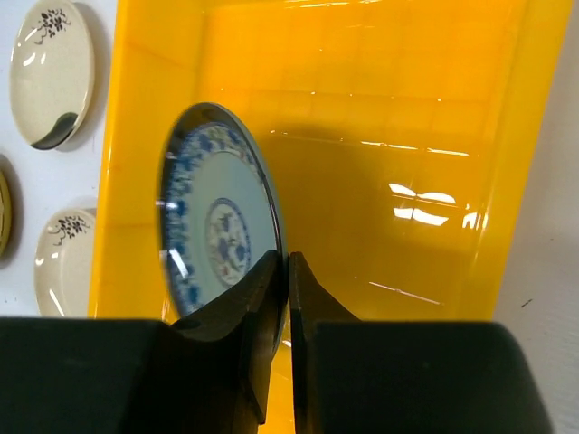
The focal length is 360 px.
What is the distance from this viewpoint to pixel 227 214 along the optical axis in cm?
19.5

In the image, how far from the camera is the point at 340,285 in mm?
223

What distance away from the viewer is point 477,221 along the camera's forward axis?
0.18 meters

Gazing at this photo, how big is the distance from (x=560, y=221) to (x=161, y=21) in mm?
271

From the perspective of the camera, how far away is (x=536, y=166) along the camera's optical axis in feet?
0.57

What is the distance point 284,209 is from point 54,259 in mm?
300

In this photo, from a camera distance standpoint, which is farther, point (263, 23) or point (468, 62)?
point (263, 23)

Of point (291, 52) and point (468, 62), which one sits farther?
point (291, 52)

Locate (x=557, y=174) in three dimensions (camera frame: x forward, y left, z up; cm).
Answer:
(17.0, -12.6, 1.9)

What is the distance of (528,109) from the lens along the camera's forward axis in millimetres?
127

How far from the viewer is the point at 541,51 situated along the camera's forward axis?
12.4cm

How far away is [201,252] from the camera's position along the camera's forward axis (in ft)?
0.69

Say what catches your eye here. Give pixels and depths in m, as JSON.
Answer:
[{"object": "blue-patterned plate", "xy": [218, 231], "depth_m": 0.201}]

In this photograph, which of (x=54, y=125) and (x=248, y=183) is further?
(x=54, y=125)

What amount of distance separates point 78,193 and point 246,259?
0.877ft

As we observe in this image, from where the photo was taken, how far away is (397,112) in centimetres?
20.4

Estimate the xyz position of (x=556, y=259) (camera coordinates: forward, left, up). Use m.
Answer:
(0.171, -0.126, -0.022)

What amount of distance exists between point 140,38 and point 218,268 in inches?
6.41
